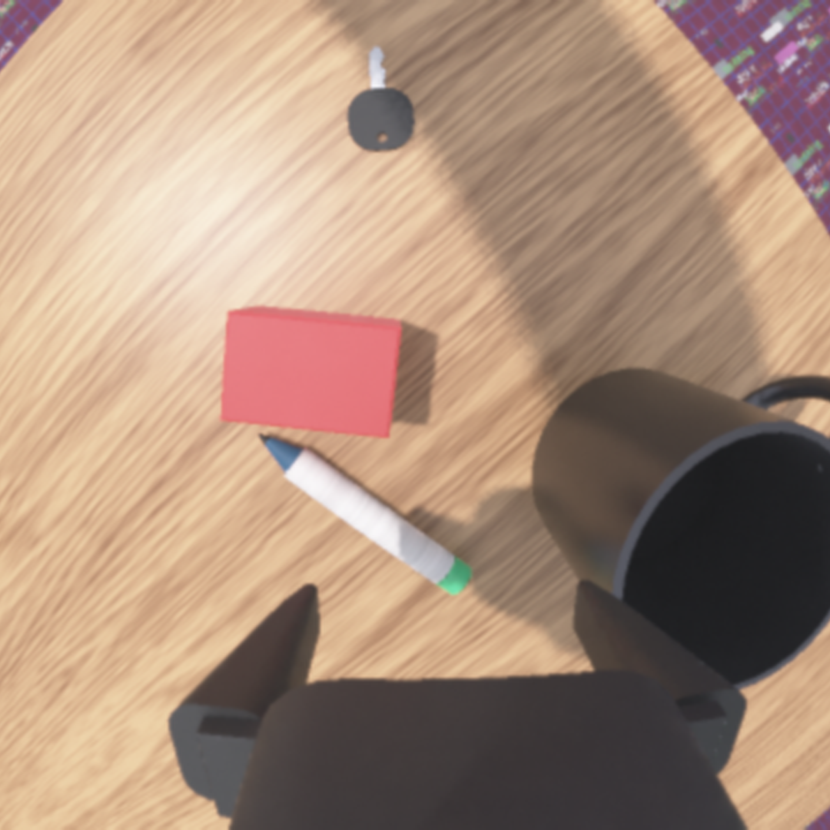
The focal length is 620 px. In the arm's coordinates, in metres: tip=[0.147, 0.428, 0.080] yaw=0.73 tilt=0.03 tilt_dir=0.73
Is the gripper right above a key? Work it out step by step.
Key: at (381, 114)
Spot straight below the gripper: (426, 486)
Error right in the picture ≈ -0.018 m
Error up in the picture ≈ 0.153 m
Picture right, in the arm's axes = (cos(yaw), sin(yaw)) = (cos(0.73), sin(0.73)) = (0.745, 0.667)
Picture up, in the arm's axes = (-sin(yaw), cos(yaw)) = (-0.667, 0.745)
Move = error right × picture right + error up × picture up = -0.018 × (0.745, 0.667) + 0.153 × (-0.667, 0.745) = (-0.115, 0.102) m
Goal = tip + move = (0.147, 0.428) + (-0.115, 0.102) = (0.032, 0.530) m
Distance to move = √((-0.115)² + 0.102²) = 0.154 m
Lined up (within 0.02 m)? 0.154 ≥ 0.02, so no
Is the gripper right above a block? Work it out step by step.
Block: at (310, 370)
Spot straight below the gripper: (426, 486)
Error right in the picture ≈ -0.040 m
Error up in the picture ≈ 0.057 m
Picture right, in the arm's axes = (cos(yaw), sin(yaw)) = (cos(0.73), sin(0.73)) = (0.745, 0.667)
Picture up, in the arm's axes = (-sin(yaw), cos(yaw)) = (-0.667, 0.745)
Move = error right × picture right + error up × picture up = -0.040 × (0.745, 0.667) + 0.057 × (-0.667, 0.745) = (-0.068, 0.016) m
Goal = tip + move = (0.147, 0.428) + (-0.068, 0.016) = (0.079, 0.444) m
Distance to move = √((-0.068)² + 0.016²) = 0.070 m
Lined up (within 0.02 m)? 0.070 ≥ 0.02, so no
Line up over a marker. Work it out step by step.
Marker: at (370, 515)
Spot straight below the gripper: (426, 486)
Error right in the picture ≈ -0.024 m
Error up in the picture ≈ -0.007 m
Picture right, in the arm's axes = (cos(yaw), sin(yaw)) = (cos(0.73), sin(0.73)) = (0.745, 0.667)
Picture up, in the arm's axes = (-sin(yaw), cos(yaw)) = (-0.667, 0.745)
Move = error right × picture right + error up × picture up = -0.024 × (0.745, 0.667) + (-0.007) × (-0.667, 0.745) = (-0.013, -0.021) m
Goal = tip + move = (0.147, 0.428) + (-0.013, -0.021) = (0.134, 0.407) m
Distance to move = √((-0.013)² + (-0.021)²) = 0.025 m
Lined up before moving (within 0.02 m)? 0.025 ≥ 0.02, so no
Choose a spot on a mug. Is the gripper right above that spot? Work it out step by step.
Mug: at (722, 524)
Spot straight below the gripper: (426, 486)
Error right in the picture ≈ 0.128 m
Error up in the picture ≈ -0.013 m
Picture right, in the arm's axes = (cos(yaw), sin(yaw)) = (cos(0.73), sin(0.73)) = (0.745, 0.667)
Picture up, in the arm's axes = (-sin(yaw), cos(yaw)) = (-0.667, 0.745)
Move = error right × picture right + error up × picture up = 0.128 × (0.745, 0.667) + (-0.013) × (-0.667, 0.745) = (0.104, 0.076) m
Goal = tip + move = (0.147, 0.428) + (0.104, 0.076) = (0.251, 0.504) m
Distance to move = √(0.104² + 0.076²) = 0.129 m
Lined up (within 0.02 m)? 0.129 ≥ 0.02, so no
